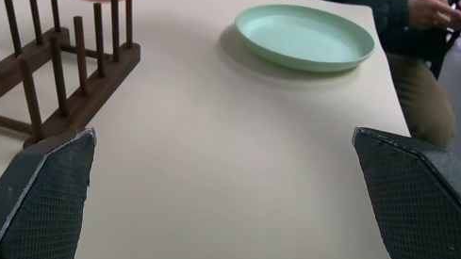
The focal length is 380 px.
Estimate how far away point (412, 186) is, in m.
0.08
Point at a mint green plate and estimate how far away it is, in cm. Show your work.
Location: (298, 37)
Opposite edges: (236, 26), (373, 51)
Span in pixels = sqrt((373 - 236)**2 + (51 - 26)**2) = 139 px
Physical span ~ 18.6 cm
Depth = focal length * physical span / span in pixels = 380 * 18.6 / 139 = 50.8 cm
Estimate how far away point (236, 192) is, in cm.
29.4
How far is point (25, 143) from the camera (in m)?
0.30
